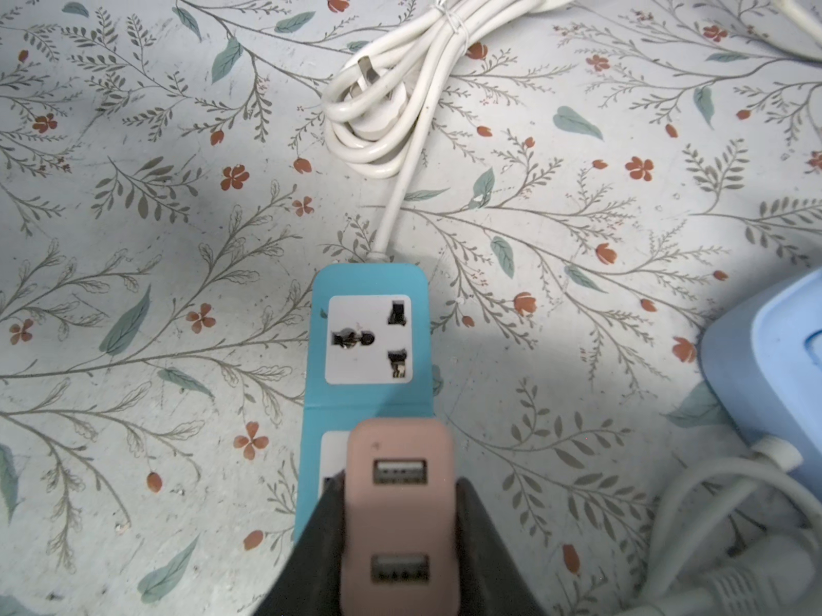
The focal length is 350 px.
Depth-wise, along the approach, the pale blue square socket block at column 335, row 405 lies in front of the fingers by 1.4 inches.
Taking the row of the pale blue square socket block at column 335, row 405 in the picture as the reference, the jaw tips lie below it.
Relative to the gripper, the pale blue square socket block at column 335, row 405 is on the left.
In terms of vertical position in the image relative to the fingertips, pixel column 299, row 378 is further up.
